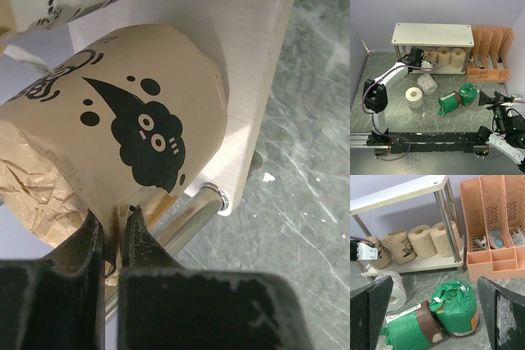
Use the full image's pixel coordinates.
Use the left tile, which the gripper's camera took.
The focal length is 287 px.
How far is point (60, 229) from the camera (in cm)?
13.9
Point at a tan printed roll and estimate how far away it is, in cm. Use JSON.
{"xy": [120, 138], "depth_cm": 12.2}
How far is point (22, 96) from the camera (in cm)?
13.0
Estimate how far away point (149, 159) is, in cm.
12.8
